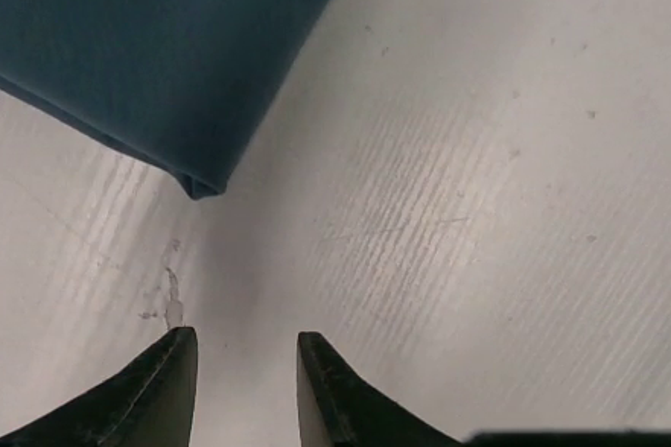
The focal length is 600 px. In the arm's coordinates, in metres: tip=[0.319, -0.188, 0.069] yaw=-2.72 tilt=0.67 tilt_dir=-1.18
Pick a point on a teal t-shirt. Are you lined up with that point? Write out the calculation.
Teal t-shirt: pixel (92, 8)
Where the gripper would land if it went straight down: (248, 297)
Error right in the picture ≈ -0.041 m
Error up in the picture ≈ 0.084 m
Picture right, in the arm's axes = (cos(yaw), sin(yaw)) = (cos(-2.72), sin(-2.72)) = (-0.912, -0.409)
Picture up, in the arm's axes = (-sin(yaw), cos(yaw)) = (0.409, -0.912)
Move = error right × picture right + error up × picture up = -0.041 × (-0.912, -0.409) + 0.084 × (0.409, -0.912) = (0.072, -0.060) m
New position = tip + move = (0.319, -0.188) + (0.072, -0.060) = (0.391, -0.248) m
Length of the move = √(0.072² + (-0.060)²) = 0.094 m
Lined up (within 0.02 m)? 0.094 ≥ 0.02, so no
